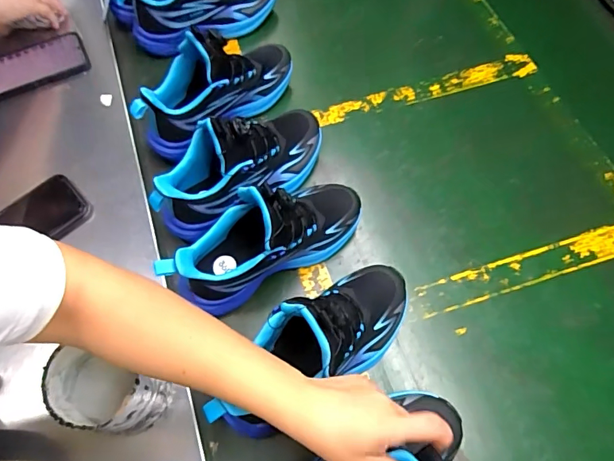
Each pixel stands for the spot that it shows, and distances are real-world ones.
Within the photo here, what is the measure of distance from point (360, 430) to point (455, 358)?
22.3cm

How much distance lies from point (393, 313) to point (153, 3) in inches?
21.16

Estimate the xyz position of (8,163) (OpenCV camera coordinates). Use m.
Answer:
(-0.427, -0.096, 0.593)

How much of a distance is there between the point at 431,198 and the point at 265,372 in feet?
1.181

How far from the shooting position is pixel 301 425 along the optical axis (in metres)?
0.327

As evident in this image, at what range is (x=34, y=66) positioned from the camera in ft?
2.093

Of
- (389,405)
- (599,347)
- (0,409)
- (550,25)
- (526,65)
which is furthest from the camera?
(550,25)

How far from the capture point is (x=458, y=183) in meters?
0.603

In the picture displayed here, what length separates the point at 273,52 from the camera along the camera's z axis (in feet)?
2.085

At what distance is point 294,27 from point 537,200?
0.454 m

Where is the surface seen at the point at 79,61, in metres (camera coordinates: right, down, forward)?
(-0.348, -0.259, 0.643)

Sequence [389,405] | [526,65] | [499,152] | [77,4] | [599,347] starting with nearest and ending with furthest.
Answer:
[389,405] < [599,347] < [499,152] < [526,65] < [77,4]

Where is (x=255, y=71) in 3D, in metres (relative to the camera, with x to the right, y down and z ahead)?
(-0.071, -0.219, 0.601)

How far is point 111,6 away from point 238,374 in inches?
25.24

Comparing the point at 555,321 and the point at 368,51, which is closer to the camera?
the point at 555,321

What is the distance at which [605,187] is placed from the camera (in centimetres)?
61.2

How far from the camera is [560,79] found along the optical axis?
2.706 ft

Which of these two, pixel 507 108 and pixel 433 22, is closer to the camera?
pixel 507 108

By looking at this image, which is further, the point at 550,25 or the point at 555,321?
the point at 550,25

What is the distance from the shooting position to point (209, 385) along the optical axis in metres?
0.316

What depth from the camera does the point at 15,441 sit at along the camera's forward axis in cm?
45.8

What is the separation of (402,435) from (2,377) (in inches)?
17.03

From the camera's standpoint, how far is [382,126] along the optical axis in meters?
0.644
